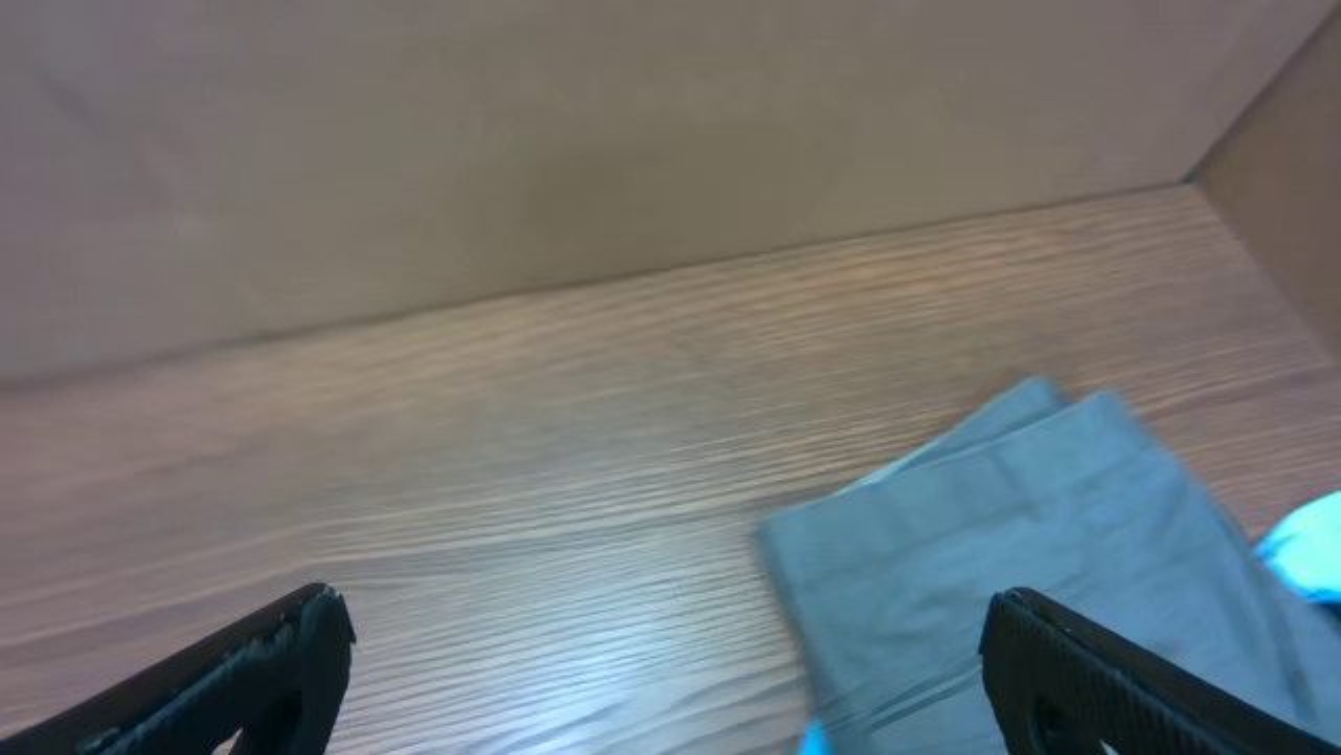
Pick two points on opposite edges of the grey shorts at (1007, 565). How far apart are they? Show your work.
Physical size ≈ 24.0 cm
Opposite edges: (769, 574), (1252, 556)
Size in the image = √((1252 − 769)² + (574 − 556)²) = 483 px
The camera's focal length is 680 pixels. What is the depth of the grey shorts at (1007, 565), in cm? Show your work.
Distance = focal length × physical size ÷ size in the image = 680 × 24.0 ÷ 483 = 33.8 cm
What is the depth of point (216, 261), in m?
0.355
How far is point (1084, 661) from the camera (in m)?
0.073
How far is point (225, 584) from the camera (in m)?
0.354
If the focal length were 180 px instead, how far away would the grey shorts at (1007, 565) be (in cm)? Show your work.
Distance = focal length × physical size ÷ size in the image = 180 × 24.0 ÷ 483 = 8.9 cm
